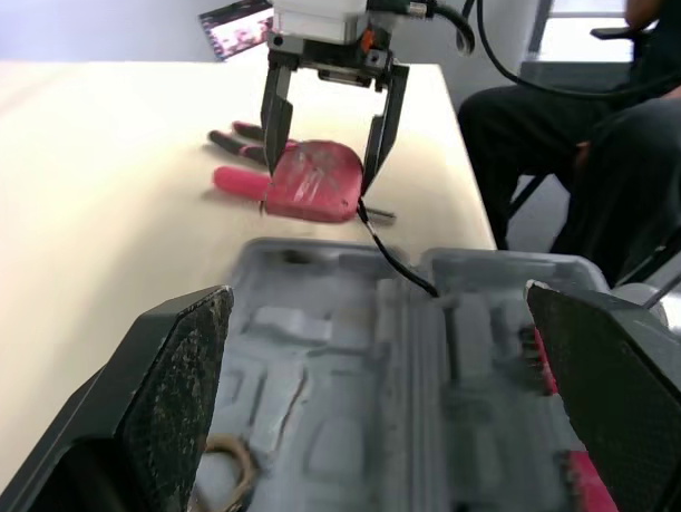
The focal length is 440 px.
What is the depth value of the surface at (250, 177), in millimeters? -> 385 mm
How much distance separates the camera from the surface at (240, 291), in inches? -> 11.5 in
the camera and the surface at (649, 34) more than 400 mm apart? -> yes
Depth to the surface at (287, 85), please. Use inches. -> 10.7 in
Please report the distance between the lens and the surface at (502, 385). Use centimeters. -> 23.4 cm
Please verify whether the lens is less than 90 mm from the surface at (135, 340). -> yes
